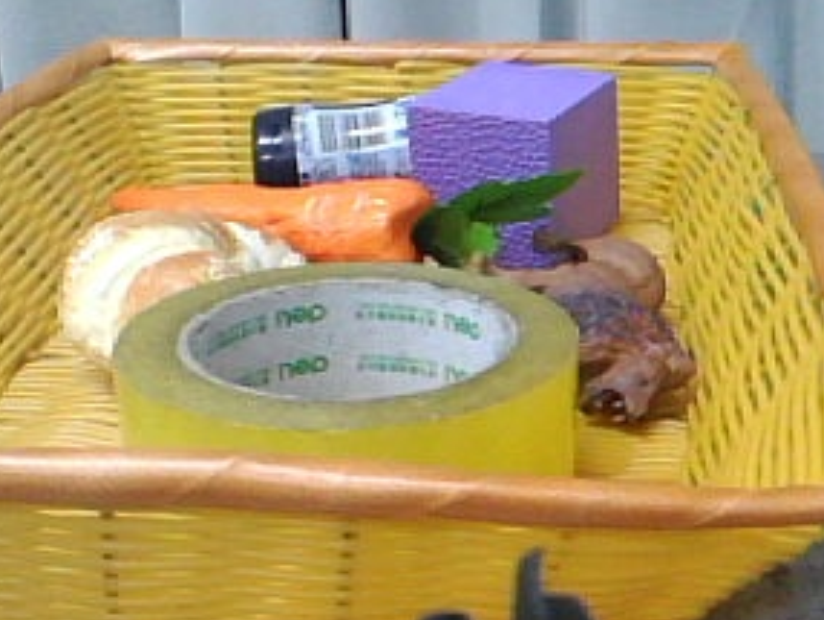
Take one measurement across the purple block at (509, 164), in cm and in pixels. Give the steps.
Real size ≈ 8.1 cm
Edge pixels: (413, 164), (618, 164)
Apparent size = 618 − 413 = 205 px
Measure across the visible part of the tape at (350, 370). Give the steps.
Real size ≈ 10.8 cm
Edge pixels: (117, 343), (574, 378)
Apparent size = √((574 − 117)² + (378 − 343)²) = 458 px
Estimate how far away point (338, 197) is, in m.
0.508
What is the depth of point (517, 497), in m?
0.254
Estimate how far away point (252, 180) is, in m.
0.622
